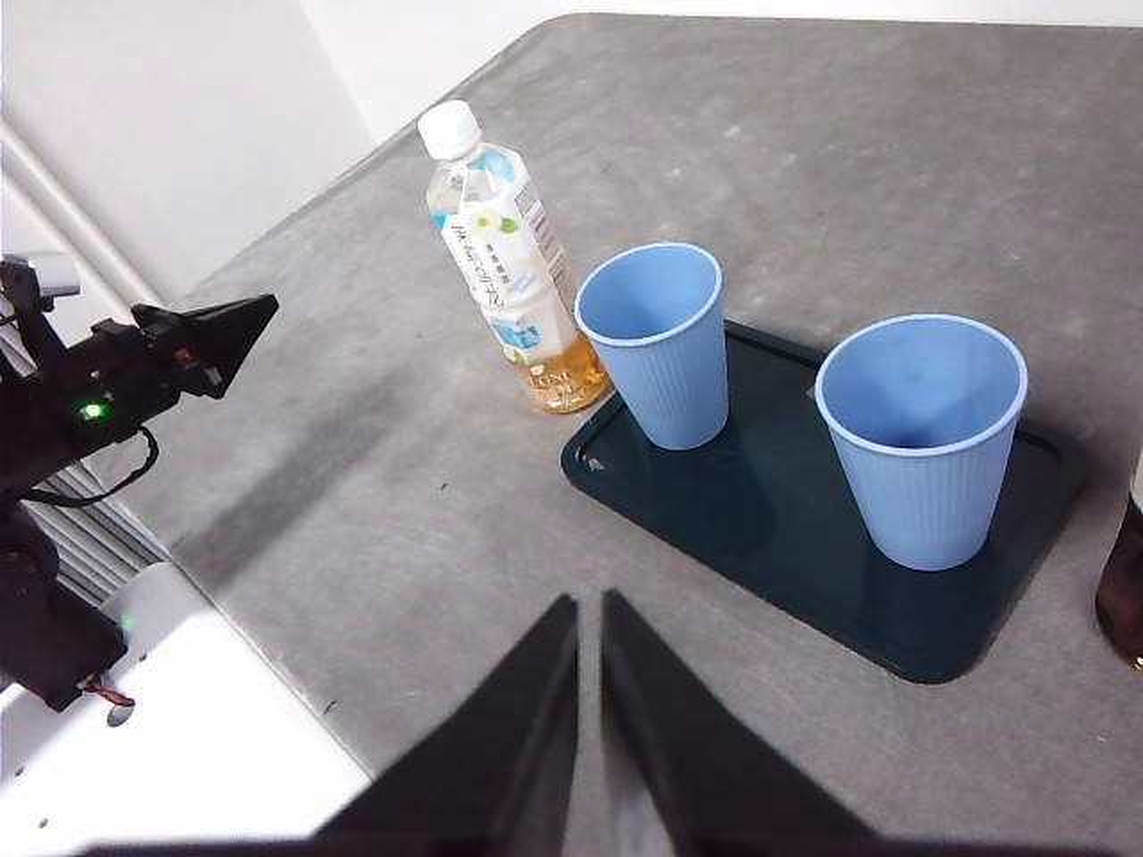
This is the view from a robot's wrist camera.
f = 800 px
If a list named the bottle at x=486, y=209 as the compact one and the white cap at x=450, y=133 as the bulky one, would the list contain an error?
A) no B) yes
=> B) yes
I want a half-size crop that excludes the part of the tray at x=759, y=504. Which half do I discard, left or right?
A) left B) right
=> B) right
